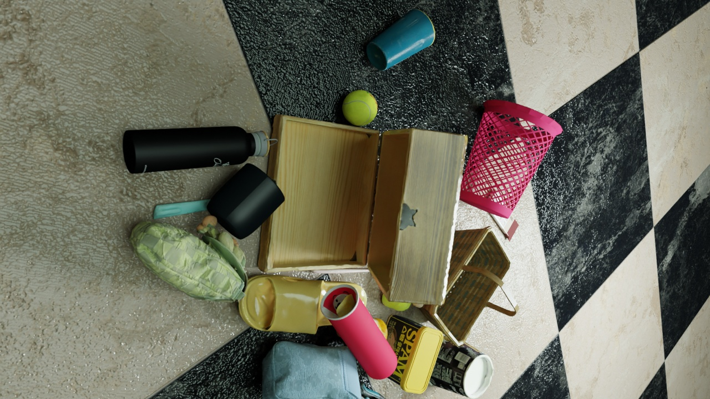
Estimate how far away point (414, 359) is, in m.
1.04
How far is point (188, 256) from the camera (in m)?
0.71
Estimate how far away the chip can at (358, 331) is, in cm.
92.4
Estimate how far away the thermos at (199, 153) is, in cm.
77.7
